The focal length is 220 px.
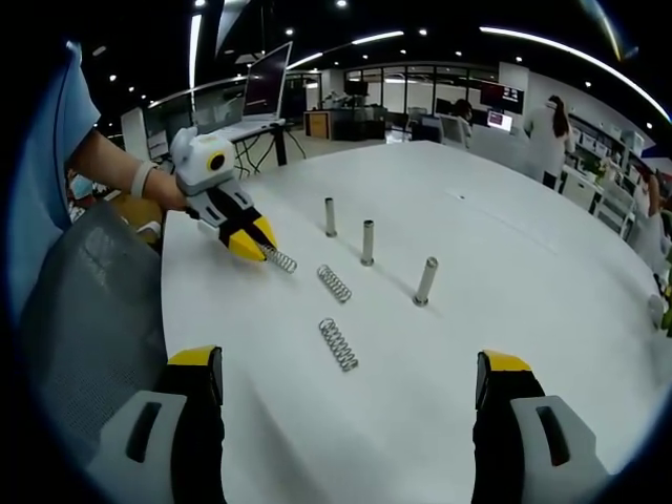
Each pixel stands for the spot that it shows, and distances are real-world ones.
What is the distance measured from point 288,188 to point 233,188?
0.232 metres

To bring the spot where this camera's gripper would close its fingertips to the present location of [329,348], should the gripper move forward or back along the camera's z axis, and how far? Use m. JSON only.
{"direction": "forward", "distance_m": 0.066}

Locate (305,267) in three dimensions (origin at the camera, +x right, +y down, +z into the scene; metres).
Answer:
(-0.050, 0.013, 0.279)

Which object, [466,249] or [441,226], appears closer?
[466,249]

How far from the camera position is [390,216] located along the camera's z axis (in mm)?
371

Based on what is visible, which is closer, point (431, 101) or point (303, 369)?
point (303, 369)

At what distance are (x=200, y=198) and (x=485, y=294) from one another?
1.219 feet

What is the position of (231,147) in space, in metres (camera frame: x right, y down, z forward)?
(-0.140, -0.135, 0.226)

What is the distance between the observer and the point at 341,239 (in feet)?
1.057

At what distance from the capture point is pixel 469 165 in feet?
2.192

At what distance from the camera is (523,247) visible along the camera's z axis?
0.985 ft

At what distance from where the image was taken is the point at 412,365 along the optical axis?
0.571 ft

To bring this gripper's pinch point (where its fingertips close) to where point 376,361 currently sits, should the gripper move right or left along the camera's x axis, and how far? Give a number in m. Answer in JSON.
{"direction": "right", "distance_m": 0.024}

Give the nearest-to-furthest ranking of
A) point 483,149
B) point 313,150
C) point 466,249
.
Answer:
point 466,249, point 483,149, point 313,150

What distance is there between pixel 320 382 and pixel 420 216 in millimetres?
311

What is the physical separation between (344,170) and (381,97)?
18.995 ft

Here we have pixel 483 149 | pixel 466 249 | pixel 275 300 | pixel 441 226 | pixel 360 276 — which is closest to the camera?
pixel 275 300

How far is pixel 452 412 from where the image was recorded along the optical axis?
0.442ft

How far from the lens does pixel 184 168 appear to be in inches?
7.81

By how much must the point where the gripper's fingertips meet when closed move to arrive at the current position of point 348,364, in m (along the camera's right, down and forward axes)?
(-0.001, 0.029, 0.046)

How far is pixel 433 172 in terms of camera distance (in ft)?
1.869

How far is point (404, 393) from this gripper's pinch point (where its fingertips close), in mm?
74

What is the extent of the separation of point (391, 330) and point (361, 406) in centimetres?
8.1

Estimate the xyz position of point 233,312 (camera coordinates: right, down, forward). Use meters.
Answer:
(-0.125, 0.062, 0.222)

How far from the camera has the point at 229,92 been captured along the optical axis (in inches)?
160.81

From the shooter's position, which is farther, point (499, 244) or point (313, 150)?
point (313, 150)

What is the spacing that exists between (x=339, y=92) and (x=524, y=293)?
6562mm
